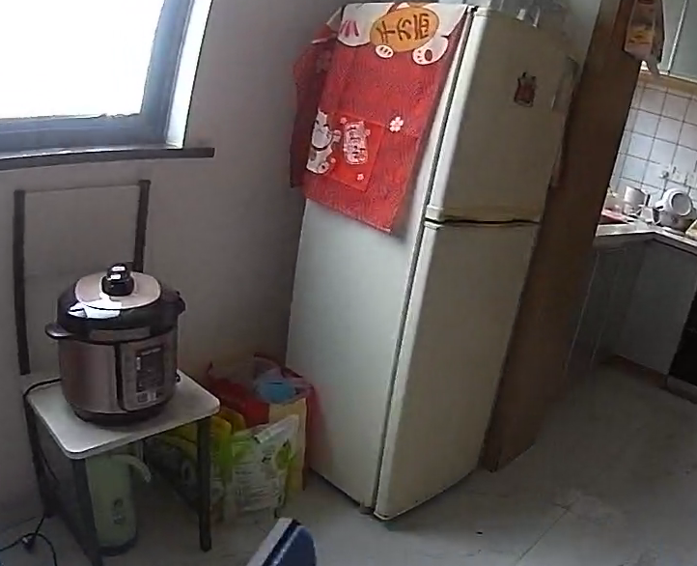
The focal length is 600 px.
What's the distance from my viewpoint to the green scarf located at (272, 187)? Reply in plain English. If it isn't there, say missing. missing
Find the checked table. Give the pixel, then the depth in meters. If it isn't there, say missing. missing
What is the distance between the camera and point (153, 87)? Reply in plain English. The camera is 1.54 m from point (153, 87).
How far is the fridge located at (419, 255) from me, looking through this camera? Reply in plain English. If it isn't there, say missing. 1.38 m or so.
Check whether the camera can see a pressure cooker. yes
